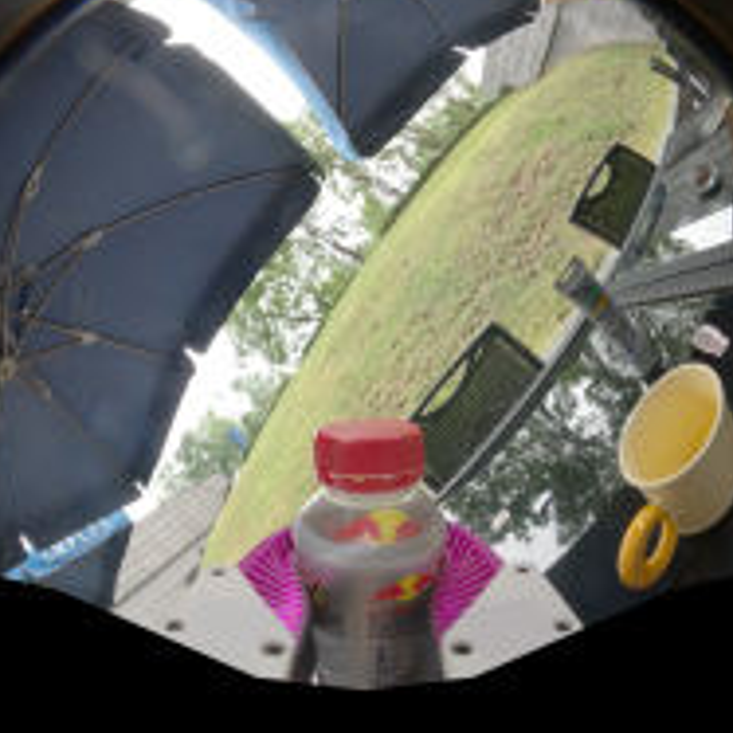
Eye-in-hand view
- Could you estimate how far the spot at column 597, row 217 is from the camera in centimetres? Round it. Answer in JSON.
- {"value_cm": 74}
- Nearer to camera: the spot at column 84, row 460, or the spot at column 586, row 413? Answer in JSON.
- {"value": "spot at column 586, row 413"}
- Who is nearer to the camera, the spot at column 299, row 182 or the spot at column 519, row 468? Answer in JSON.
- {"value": "spot at column 519, row 468"}
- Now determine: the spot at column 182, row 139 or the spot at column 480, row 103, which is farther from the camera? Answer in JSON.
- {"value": "spot at column 480, row 103"}
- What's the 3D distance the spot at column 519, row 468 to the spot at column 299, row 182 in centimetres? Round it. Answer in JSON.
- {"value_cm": 171}
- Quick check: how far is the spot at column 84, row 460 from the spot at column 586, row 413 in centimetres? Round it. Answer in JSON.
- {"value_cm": 255}
